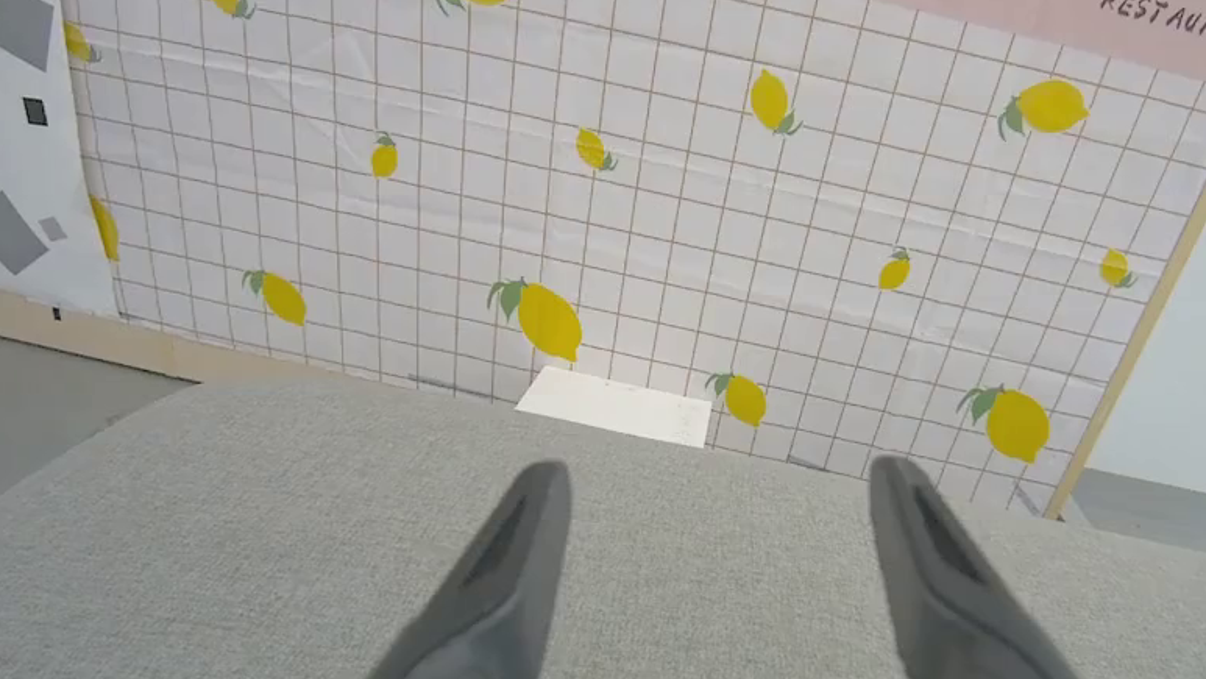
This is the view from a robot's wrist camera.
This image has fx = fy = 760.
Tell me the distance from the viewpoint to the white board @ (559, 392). 94cm
